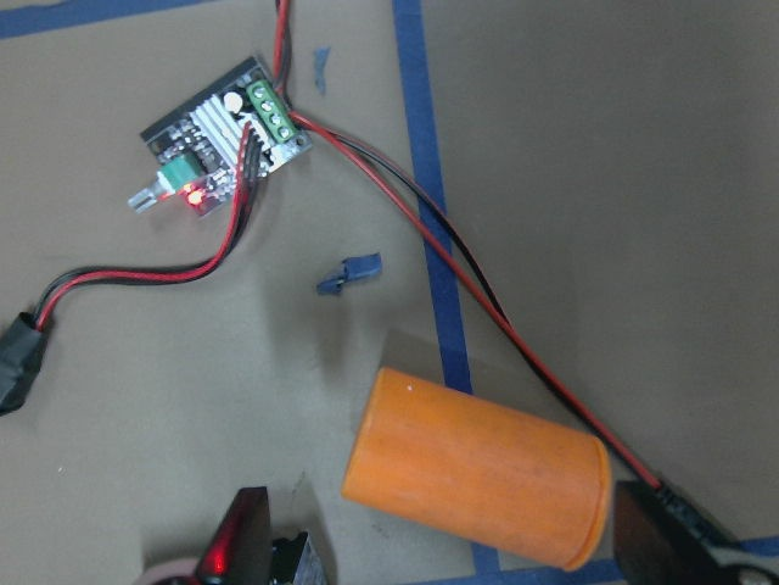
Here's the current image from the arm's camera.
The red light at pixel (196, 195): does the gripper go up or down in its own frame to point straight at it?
Up
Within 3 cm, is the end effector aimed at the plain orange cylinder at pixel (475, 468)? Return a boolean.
True
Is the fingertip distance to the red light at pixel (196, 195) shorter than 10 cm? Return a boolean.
False
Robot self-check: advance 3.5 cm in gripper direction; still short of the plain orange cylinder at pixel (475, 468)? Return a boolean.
False
